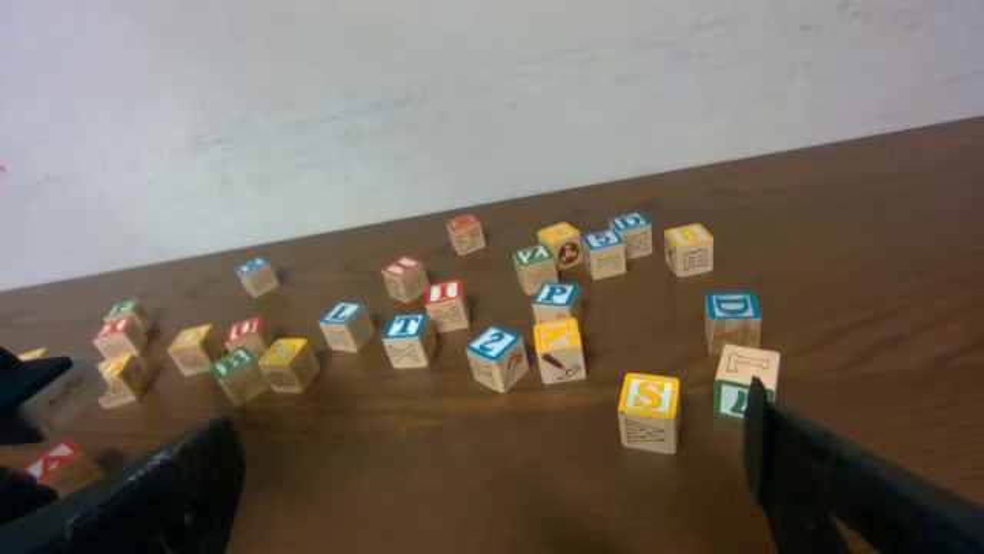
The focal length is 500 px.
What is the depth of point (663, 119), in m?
0.562
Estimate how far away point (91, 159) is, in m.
0.627
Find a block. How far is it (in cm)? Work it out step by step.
Pixel: (651, 391)
Opposite edges: (645, 449), (653, 376)
Size in pixels = sqrt((653 - 645)^2 + (449 - 376)^2) = 73 px
Physical size ≈ 4.1 cm
Distance from the camera = focal length * physical size / size in pixels = 500 * 4.1 / 73 = 28.1 cm
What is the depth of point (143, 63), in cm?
56.2
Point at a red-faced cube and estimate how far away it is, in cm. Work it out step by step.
Pixel: (446, 305)
Opposite edges: (441, 284), (450, 329)
Size in pixels = sqrt((450 - 441)^2 + (329 - 284)^2) = 46 px
Physical size ≈ 3.8 cm
Distance from the camera = focal length * physical size / size in pixels = 500 * 3.8 / 46 = 41.3 cm
